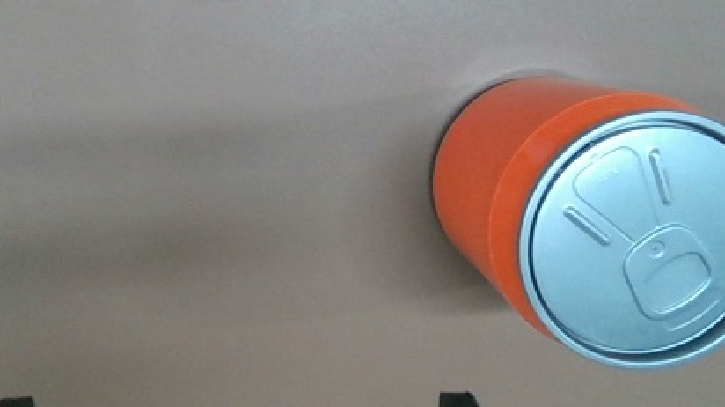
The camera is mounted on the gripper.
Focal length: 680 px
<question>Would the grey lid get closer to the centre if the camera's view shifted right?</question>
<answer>Yes.</answer>
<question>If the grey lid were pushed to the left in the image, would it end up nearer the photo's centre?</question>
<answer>Yes.</answer>
